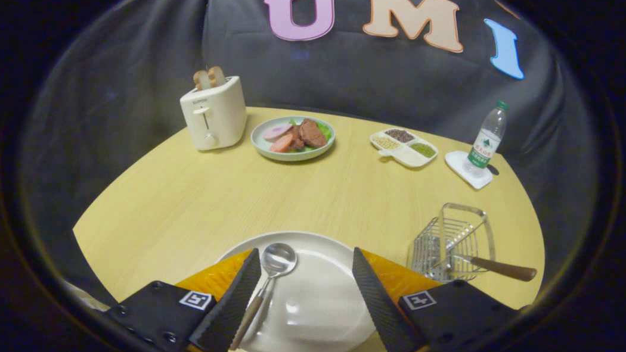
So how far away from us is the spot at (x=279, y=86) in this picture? 66.0 centimetres
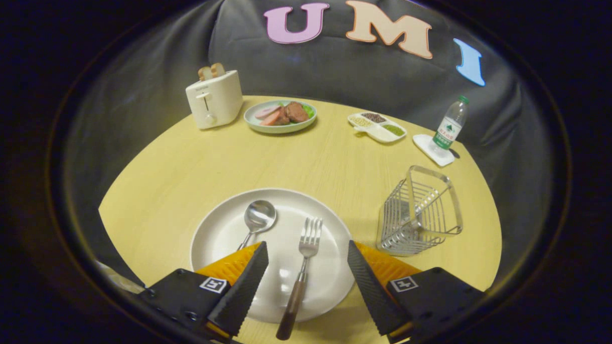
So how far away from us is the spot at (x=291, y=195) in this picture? 23.8 centimetres
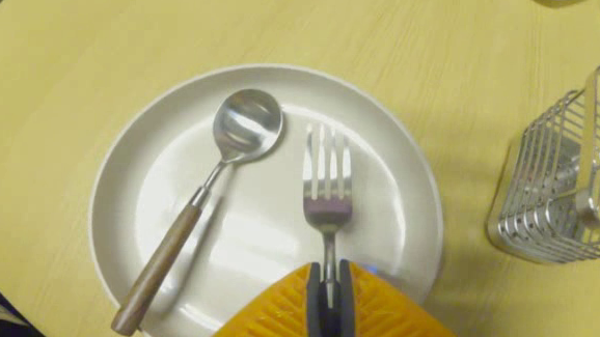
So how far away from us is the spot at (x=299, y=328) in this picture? 9.7 centimetres
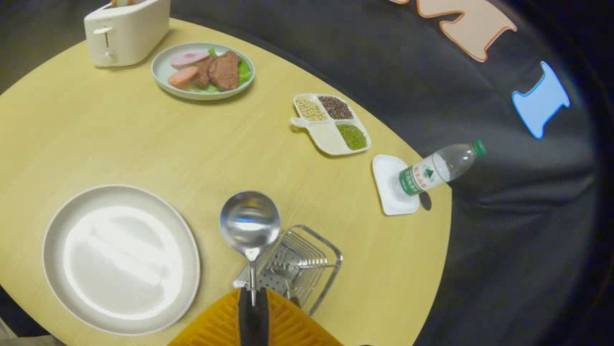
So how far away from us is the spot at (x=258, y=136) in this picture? 39.1 centimetres
